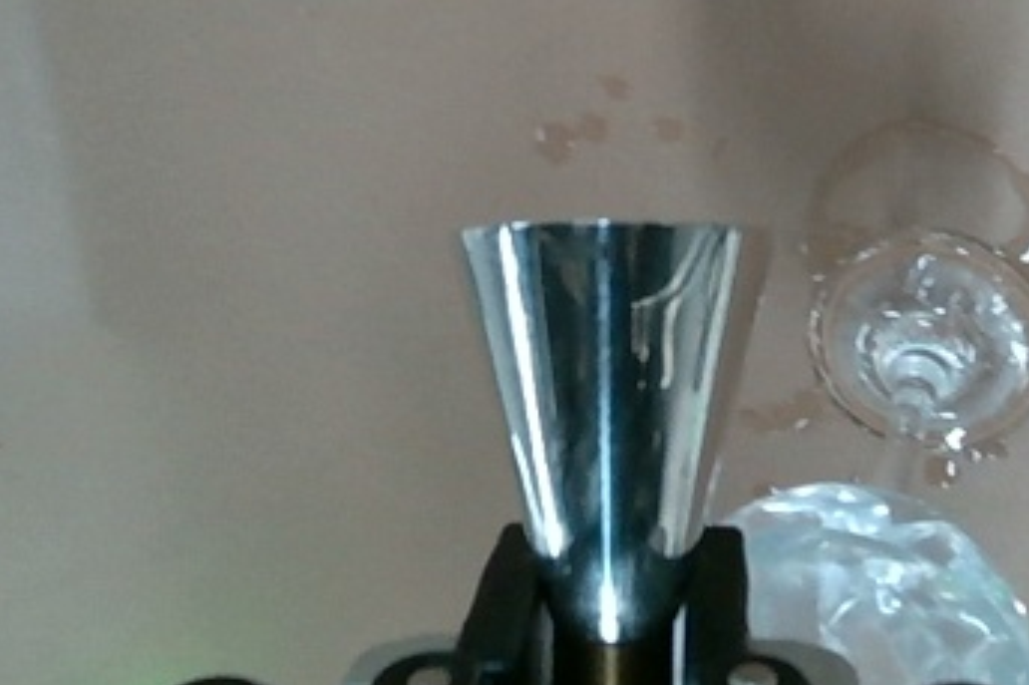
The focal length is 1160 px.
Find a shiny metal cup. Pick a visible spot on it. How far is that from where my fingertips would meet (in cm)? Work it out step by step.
Where the fingertips would meet: pixel (618, 639), depth ~ 16.4 cm
Shiny metal cup: pixel (611, 321), depth ~ 12.8 cm
Ahead = object depth - fingertip depth = 12.8 - 16.4 = -3.6 cm
Right of the fingertips ~ 0.2 cm
Down from the fingertips ~ -4.9 cm
Straight-line distance = sqrt(ahead**2 + right**2 + down**2) = sqrt((-3.6)**2 + 0.2**2 + (-4.9)**2) = 6.1 cm
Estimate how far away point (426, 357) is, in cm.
39.2
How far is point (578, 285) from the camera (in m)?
0.128
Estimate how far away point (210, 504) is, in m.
0.454
